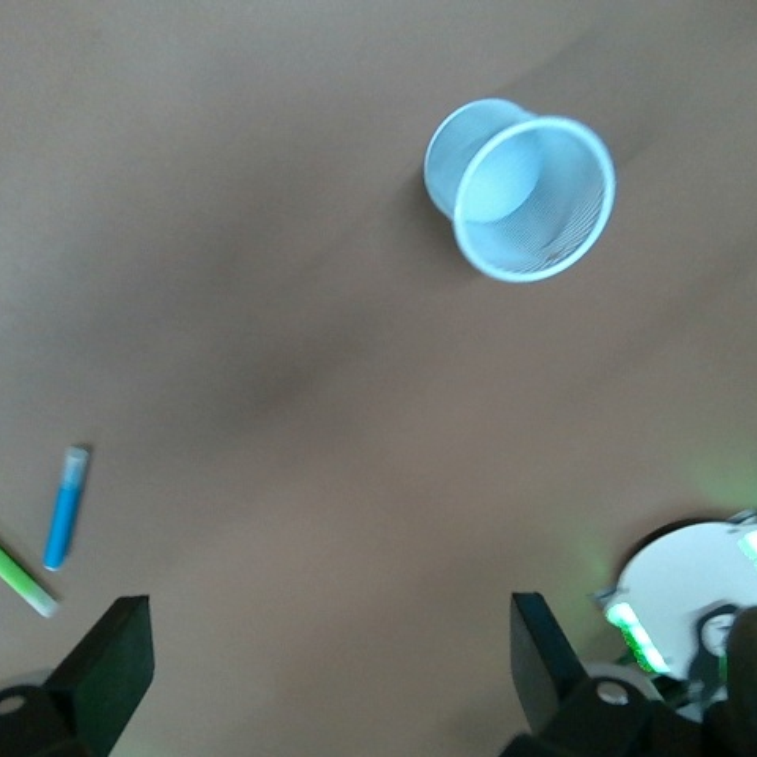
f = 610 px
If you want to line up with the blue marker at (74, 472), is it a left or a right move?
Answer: left
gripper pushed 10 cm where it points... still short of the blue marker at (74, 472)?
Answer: yes
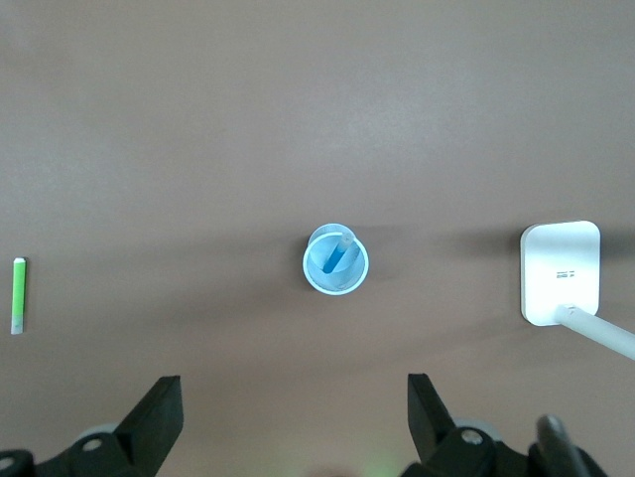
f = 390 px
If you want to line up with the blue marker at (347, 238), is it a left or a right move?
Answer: right
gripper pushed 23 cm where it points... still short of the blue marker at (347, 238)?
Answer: yes
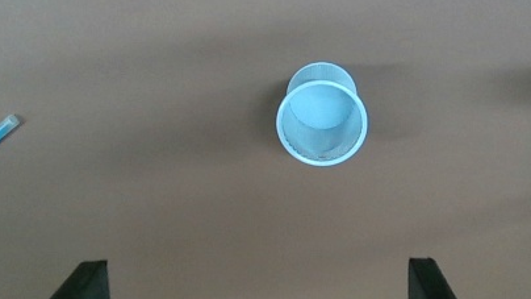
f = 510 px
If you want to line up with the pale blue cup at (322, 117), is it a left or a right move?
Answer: right
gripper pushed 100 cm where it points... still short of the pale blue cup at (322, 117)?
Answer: no
